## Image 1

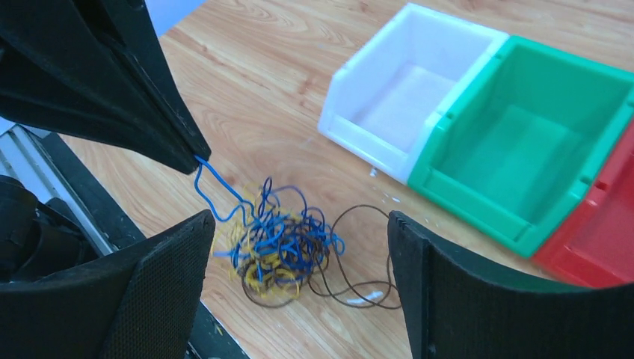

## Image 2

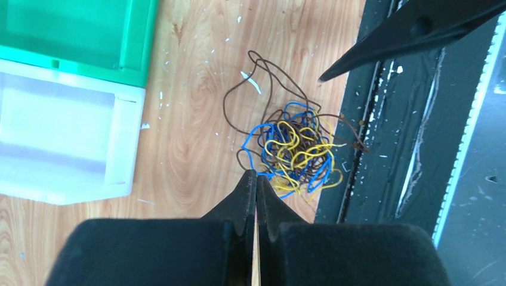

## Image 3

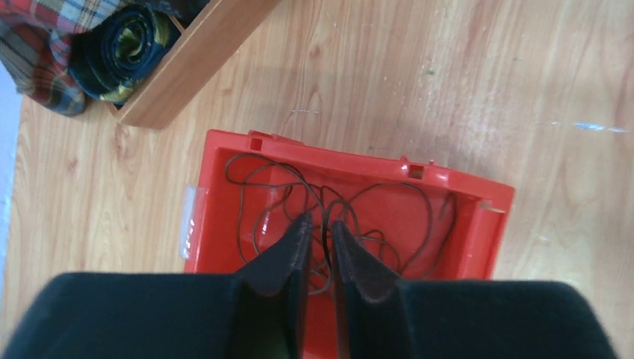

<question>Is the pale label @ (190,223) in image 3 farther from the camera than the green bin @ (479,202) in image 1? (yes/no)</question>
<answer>No.</answer>
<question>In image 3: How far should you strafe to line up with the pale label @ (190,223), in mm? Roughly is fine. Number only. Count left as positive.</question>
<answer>+81</answer>
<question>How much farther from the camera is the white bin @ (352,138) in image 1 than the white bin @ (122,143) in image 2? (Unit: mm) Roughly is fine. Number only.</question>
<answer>79</answer>
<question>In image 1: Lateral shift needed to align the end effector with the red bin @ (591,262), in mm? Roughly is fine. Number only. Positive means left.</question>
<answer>-216</answer>
